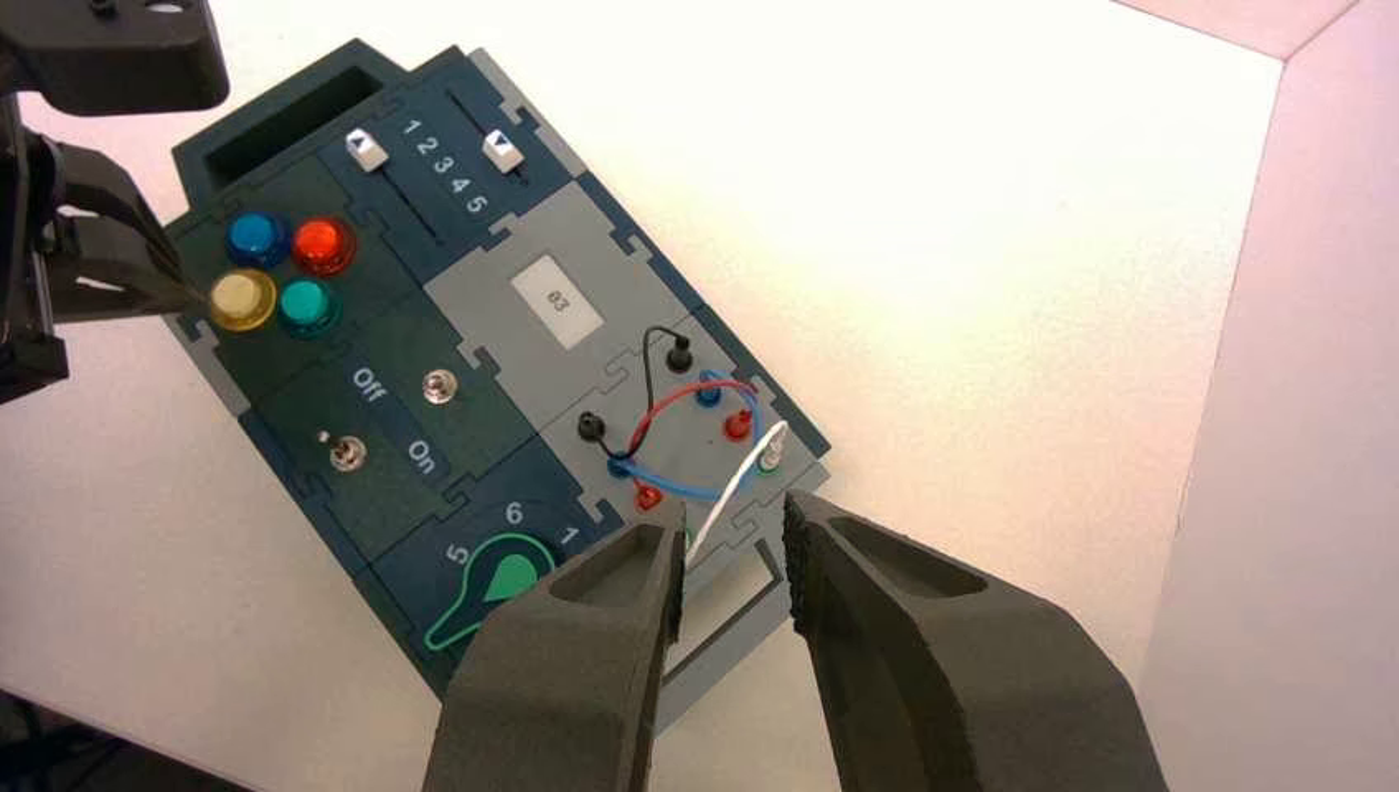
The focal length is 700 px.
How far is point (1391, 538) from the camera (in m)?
0.32
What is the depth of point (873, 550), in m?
0.11
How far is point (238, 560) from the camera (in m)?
0.41
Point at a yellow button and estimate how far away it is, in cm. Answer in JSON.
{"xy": [241, 297], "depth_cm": 34.9}
